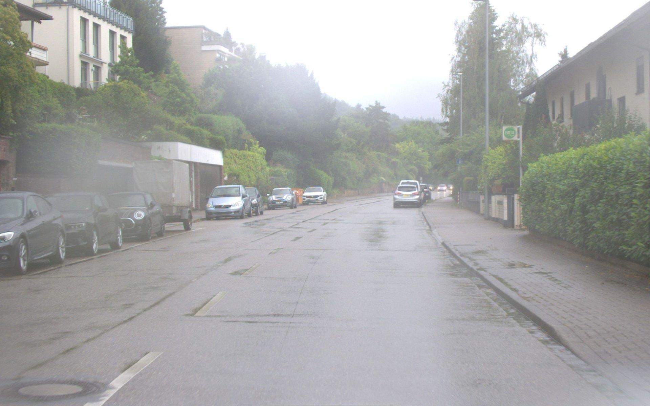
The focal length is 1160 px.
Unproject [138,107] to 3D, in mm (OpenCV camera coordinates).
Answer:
(-9469, -4664, 59779)

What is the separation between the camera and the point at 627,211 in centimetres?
1909

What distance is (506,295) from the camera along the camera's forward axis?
51.5ft

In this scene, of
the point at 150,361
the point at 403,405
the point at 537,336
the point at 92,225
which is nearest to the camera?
the point at 403,405

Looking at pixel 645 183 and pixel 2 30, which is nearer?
pixel 645 183

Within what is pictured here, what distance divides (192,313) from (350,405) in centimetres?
567

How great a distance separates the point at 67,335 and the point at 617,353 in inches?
211

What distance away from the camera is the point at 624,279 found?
16.7 metres

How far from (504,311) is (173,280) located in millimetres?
6028

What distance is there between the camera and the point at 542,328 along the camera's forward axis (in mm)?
12054

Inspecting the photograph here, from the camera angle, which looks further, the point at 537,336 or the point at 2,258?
the point at 2,258

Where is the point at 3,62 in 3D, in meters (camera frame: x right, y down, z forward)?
(-10.13, -4.30, 36.75)

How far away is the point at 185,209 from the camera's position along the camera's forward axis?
38643 mm

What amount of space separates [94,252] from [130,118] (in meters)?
32.0

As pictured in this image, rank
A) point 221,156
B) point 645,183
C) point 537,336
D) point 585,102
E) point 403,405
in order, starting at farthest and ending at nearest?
point 221,156
point 585,102
point 645,183
point 537,336
point 403,405

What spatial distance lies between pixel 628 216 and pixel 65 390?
41.7ft

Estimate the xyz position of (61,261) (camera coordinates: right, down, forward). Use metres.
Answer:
(-5.44, 1.30, 24.15)

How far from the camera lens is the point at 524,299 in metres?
15.2

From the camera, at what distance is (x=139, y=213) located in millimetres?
32787

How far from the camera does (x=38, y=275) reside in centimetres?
2006

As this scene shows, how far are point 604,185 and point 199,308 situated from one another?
968 cm

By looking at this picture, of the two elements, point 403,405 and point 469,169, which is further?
point 469,169

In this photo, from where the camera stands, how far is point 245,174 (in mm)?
77150
